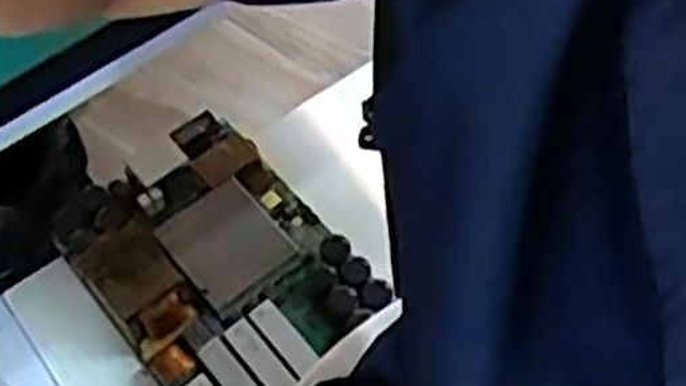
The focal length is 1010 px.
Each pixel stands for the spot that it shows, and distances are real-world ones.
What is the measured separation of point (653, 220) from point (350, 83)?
0.890 m

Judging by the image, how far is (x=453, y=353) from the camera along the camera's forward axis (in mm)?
305

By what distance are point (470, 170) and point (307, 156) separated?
79.5cm

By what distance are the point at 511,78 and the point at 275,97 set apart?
107.4 cm

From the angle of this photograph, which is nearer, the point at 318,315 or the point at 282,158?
the point at 318,315

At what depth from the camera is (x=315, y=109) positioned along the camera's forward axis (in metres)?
1.091

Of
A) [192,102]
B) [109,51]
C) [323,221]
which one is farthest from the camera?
[192,102]

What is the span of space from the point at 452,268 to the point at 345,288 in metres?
0.658

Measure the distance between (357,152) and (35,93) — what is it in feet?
2.173

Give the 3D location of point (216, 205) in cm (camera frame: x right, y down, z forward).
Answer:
(-12.4, 1.3, 99.8)

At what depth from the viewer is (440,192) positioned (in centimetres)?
27.9

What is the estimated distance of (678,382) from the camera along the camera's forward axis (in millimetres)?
232

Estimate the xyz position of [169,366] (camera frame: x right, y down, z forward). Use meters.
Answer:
(-0.154, 0.154, 0.897)

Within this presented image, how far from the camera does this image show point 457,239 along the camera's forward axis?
0.907 feet

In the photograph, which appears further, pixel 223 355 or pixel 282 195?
pixel 282 195

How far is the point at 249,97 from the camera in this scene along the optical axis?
1.274 m

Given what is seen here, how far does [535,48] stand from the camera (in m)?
0.240

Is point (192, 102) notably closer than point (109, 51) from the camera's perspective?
No

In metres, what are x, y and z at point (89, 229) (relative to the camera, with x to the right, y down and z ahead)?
(-0.245, 0.036, 0.983)

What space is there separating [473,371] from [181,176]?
2.467 ft

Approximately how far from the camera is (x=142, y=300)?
911 mm

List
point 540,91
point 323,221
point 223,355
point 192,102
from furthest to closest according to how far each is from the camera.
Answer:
point 192,102 > point 323,221 > point 223,355 > point 540,91

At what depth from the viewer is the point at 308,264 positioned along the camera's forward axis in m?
0.984
